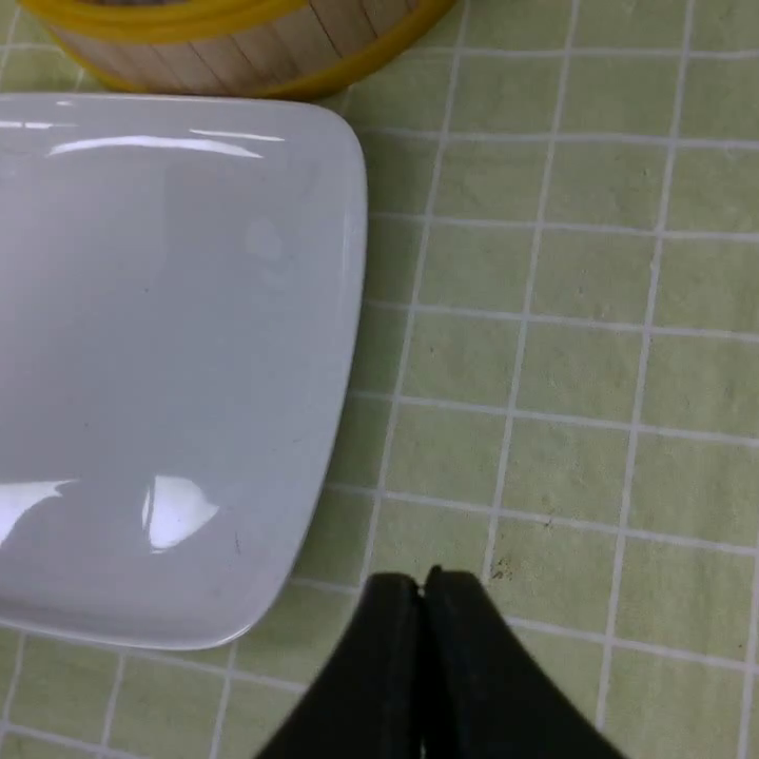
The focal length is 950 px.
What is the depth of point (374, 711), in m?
0.083
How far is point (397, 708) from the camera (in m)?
0.084
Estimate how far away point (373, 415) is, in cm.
38.9
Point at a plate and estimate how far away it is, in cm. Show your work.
Location: (95, 349)
Edge pixels: (36, 632), (160, 97)
Apparent size = sqrt((160 - 36)^2 + (632 - 97)^2) = 549 px
Actual size ≈ 24.0 cm
Depth = focal length * actual size / apparent size = 950 * 24.0 / 549 = 41.5 cm
